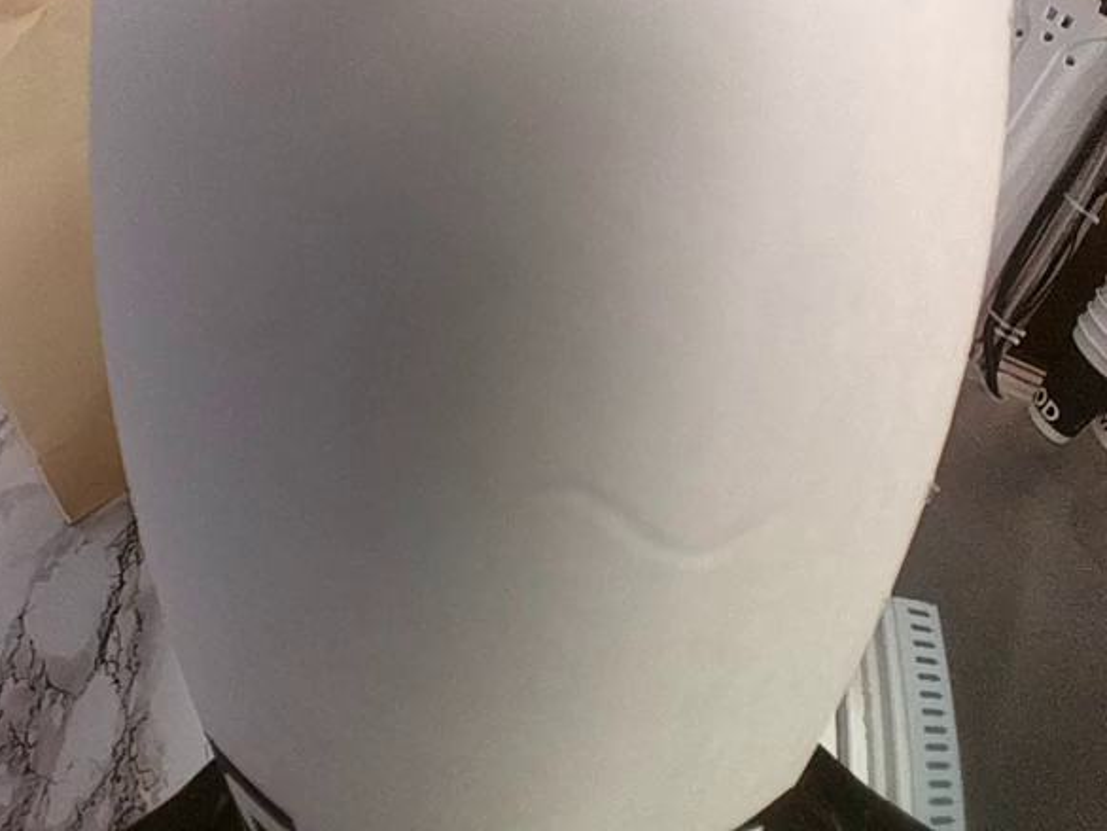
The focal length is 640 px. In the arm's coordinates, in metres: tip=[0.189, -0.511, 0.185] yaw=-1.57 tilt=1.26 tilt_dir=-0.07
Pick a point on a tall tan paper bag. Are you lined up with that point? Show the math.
Tall tan paper bag: at (33, 282)
Going straight down, the gripper lands at: (519, 721)
Offset right in the picture: about -0.182 m
Offset up in the picture: about 0.142 m
Picture right, in the arm's axes = (cos(yaw), sin(yaw)) = (cos(-1.57), sin(-1.57)) = (0.001, -1.000)
Picture up, in the arm's axes = (-sin(yaw), cos(yaw)) = (1.000, 0.001)
Move = offset right * picture right + offset up * picture up = -0.182 * (0.001, -1.000) + 0.142 * (1.000, 0.001) = (0.142, 0.182) m
Goal = tip + move = (0.189, -0.511) + (0.142, 0.182) = (0.331, -0.329) m
Length of the move = sqrt(0.142^2 + 0.182^2) = 0.231 m
Lined up (within 0.02 m)? 0.231 >= 0.02, so no
